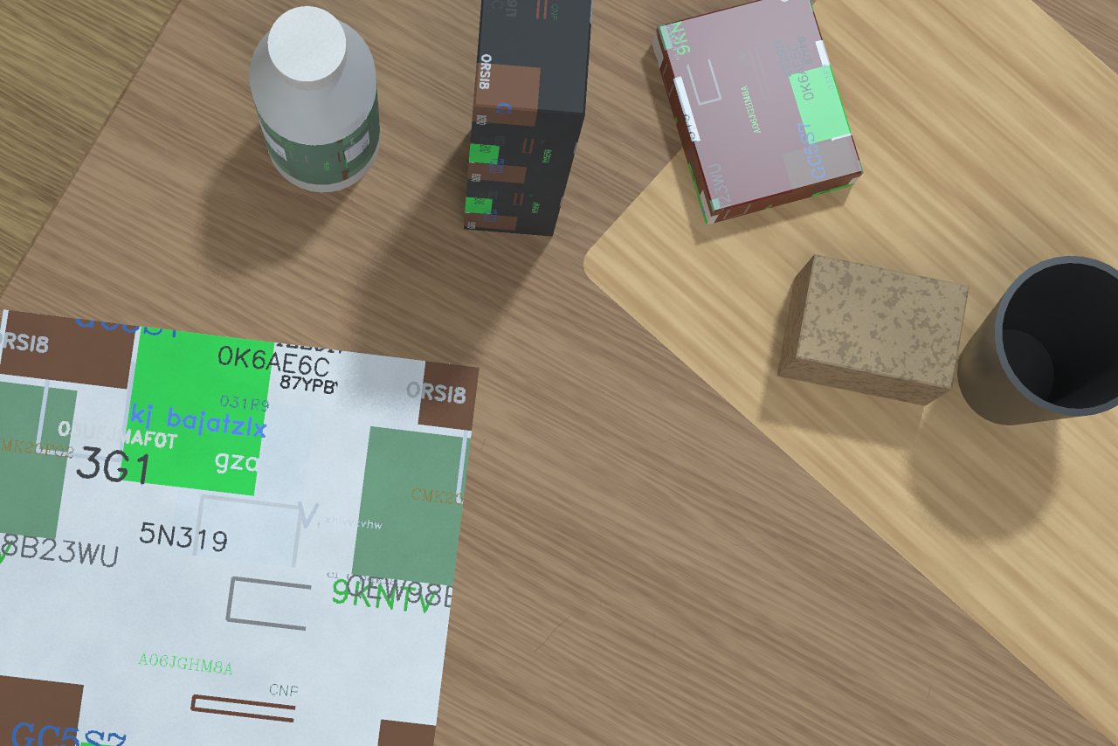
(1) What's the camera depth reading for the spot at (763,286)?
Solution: ~1.015 m
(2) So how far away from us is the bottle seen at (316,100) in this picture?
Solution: ~0.893 m
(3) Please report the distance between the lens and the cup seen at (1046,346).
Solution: ~1.011 m
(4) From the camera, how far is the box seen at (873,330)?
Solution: ~0.959 m
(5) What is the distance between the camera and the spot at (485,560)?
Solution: ~0.989 m
